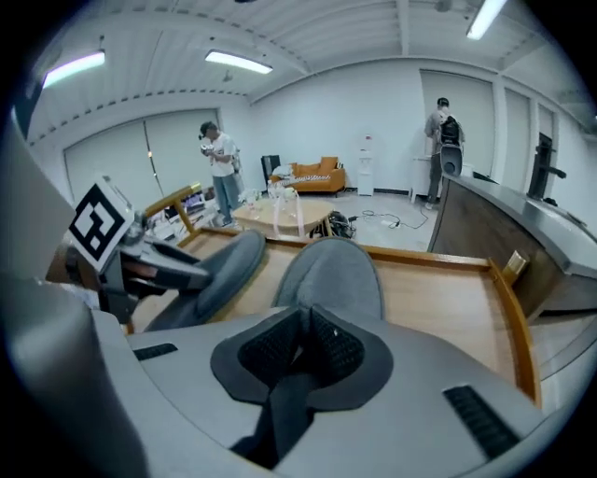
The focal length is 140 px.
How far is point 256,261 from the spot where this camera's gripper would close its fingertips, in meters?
0.126

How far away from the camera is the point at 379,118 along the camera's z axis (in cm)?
193.1

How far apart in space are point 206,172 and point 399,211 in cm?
392.2

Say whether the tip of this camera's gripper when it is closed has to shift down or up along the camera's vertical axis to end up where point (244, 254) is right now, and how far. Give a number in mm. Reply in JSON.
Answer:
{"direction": "up", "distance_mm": 29}

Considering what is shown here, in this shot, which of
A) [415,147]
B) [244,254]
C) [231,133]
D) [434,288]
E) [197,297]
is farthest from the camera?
[231,133]

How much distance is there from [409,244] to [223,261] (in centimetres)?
148.9

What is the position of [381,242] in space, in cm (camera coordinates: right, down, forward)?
(73.4, 3.6, 128.0)

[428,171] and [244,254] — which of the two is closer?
[244,254]

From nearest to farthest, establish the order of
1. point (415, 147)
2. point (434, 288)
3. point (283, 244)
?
point (434, 288), point (283, 244), point (415, 147)

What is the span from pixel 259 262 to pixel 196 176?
3611 mm

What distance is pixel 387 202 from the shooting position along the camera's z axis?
216.5 centimetres

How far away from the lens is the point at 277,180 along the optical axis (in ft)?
10.838

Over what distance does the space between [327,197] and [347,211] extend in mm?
826

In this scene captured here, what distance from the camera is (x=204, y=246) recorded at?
0.990 ft

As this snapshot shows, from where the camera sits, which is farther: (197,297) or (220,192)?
(220,192)

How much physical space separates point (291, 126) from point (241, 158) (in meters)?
1.474

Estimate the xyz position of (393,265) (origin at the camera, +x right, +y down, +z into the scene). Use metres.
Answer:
(0.113, 0.035, 0.166)

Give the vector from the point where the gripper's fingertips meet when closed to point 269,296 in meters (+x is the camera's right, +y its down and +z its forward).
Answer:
(-0.040, 0.020, 0.061)

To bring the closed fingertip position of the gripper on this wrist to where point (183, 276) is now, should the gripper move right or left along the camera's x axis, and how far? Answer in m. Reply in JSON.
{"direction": "left", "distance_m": 0.132}

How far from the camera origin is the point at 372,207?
2012 mm

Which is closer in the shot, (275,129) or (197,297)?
(197,297)

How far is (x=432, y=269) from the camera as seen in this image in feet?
0.470

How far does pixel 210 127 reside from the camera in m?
1.380

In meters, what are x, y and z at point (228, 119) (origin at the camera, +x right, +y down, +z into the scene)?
(-1.874, -2.839, 2.529)

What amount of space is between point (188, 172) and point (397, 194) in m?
4.380

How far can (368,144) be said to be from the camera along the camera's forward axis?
2.106 meters

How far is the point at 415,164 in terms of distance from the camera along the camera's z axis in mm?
1787
